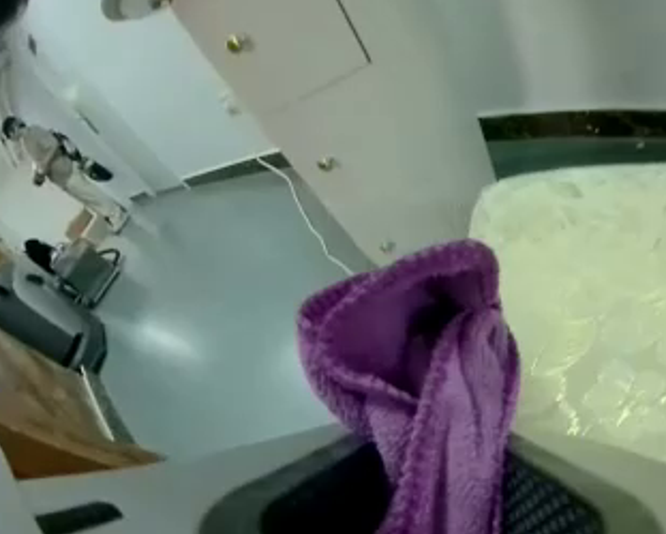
Point <553, 189> and point <170, 136> differ in depth, and the closer of them is point <553, 189>.
Point <157, 185> and point <277, 363> differ in depth, and the closer of them is point <277, 363>.
Point <228, 9> and point <412, 502> differ in depth, and the closer of them is point <412, 502>.
Measured from the camera, point <534, 183> is 18.3 centimetres away.
distance from point <534, 183> to point <412, 502> is roughly 19.9 centimetres
The actual distance between point <228, 9> and point <553, 189> is close to 43.3 centimetres.
